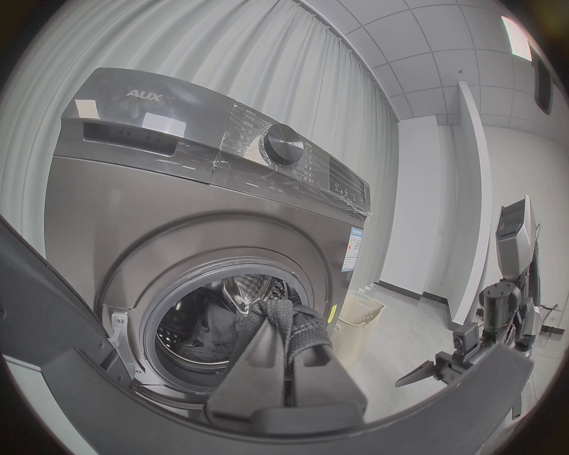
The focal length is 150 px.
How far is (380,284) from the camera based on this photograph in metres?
2.08

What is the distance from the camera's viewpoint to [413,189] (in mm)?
1873

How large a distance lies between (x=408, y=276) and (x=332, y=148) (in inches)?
82.08

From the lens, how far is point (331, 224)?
297 mm

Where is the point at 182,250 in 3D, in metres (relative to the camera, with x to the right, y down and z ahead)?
(-0.124, 0.029, 0.167)

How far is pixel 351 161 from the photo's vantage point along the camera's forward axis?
47.06 inches

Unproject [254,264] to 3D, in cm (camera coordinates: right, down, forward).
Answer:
(-4.3, 5.5, 21.8)

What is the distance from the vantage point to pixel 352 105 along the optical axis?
3.825ft

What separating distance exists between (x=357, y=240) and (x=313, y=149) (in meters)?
0.25

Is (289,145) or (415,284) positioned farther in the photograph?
(415,284)

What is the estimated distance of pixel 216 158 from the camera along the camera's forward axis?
6.24 inches

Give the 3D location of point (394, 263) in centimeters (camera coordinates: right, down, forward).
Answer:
(165.1, 55.5, 197.3)

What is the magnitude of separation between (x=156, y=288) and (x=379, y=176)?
2.03 m

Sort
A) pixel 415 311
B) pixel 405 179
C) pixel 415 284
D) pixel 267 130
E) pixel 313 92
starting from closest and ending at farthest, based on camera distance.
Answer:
1. pixel 267 130
2. pixel 313 92
3. pixel 415 311
4. pixel 415 284
5. pixel 405 179

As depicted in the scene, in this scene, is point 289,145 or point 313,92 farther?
point 313,92

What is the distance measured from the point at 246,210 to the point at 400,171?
2.80 metres

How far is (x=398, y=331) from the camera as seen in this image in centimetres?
95.4

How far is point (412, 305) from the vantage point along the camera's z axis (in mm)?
1468

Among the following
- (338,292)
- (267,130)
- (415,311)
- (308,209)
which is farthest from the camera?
(415,311)

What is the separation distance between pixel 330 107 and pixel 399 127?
85.42 inches

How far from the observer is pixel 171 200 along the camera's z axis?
14.4 centimetres

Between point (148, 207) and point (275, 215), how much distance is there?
16.0cm

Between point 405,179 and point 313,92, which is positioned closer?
point 313,92
